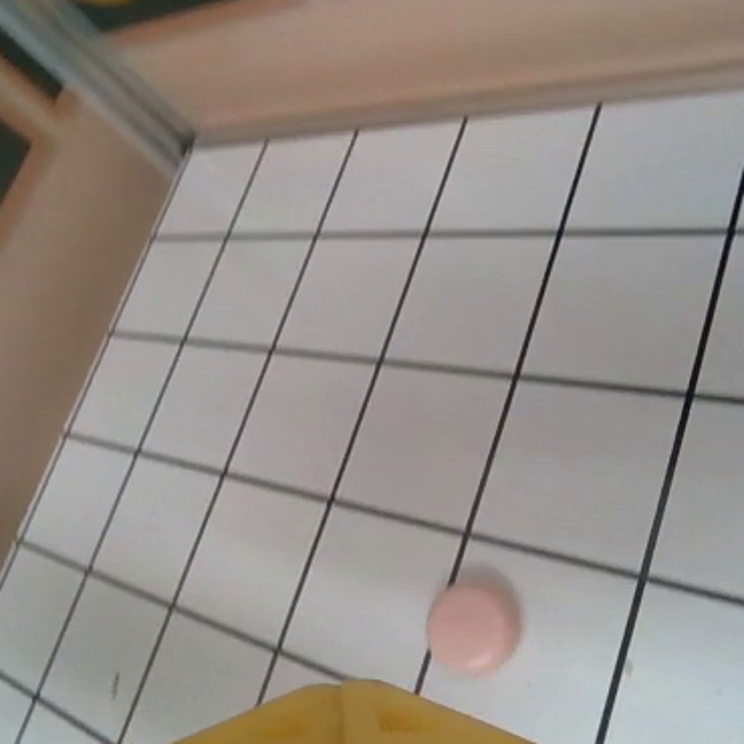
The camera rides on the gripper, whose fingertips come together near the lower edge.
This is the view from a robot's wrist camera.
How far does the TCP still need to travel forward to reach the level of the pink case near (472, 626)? About 10.2 in along the axis.
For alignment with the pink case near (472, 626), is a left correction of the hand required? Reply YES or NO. NO
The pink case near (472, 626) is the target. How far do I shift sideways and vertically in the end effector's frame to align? The gripper should go 2.9 in to the right and 8.1 in down.
